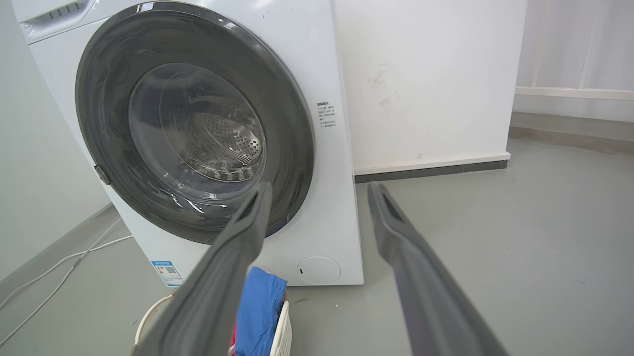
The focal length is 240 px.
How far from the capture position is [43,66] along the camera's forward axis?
45.6 centimetres

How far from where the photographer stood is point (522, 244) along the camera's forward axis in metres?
0.701

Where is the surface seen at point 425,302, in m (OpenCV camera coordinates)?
(0.029, 0.033, 0.063)

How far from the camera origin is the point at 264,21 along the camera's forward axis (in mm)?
387

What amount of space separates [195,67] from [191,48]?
4.1cm

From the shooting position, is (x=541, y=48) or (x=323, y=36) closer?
(x=323, y=36)

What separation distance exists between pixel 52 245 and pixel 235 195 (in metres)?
1.119

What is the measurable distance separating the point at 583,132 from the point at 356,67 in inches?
45.25

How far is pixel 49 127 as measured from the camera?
1.047 m

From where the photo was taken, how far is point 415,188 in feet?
3.470

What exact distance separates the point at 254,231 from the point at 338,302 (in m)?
0.658

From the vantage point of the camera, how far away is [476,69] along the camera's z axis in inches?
35.36

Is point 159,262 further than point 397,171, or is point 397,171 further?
point 397,171

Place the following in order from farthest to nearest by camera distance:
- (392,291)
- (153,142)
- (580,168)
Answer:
(580,168) > (392,291) > (153,142)

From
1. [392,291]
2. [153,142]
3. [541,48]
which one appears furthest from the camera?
[541,48]

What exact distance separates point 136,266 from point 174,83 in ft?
2.659

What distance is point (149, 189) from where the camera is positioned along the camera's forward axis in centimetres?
55.1

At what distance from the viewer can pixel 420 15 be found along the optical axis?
2.754ft

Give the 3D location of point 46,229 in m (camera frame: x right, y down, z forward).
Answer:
(-1.166, 0.237, 1.008)

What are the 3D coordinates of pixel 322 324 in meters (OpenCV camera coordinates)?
(0.018, 0.374, 0.608)

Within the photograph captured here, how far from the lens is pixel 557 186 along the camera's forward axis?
892 millimetres

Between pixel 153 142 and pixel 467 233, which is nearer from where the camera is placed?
pixel 153 142

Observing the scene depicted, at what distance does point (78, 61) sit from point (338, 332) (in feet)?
2.620
